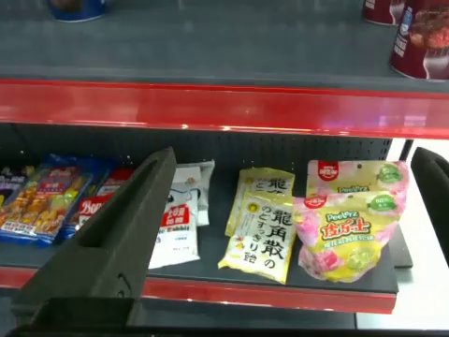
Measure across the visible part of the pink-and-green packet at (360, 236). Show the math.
True size ≈ 15.5 cm
Edges: (301, 240), (392, 234)
Size in pixels = √((392 - 301)² + (240 - 234)²) = 91 px
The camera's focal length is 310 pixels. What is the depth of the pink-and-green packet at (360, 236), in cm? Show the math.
Depth = focal length × true size / size in pixels = 310 × 15.5 / 91 = 52.8 cm
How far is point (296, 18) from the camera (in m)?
0.395
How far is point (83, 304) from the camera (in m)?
0.063
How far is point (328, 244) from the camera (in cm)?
52.1
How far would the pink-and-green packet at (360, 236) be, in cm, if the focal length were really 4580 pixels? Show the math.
Depth = focal length × true size / size in pixels = 4580 × 15.5 / 91 = 780.1 cm
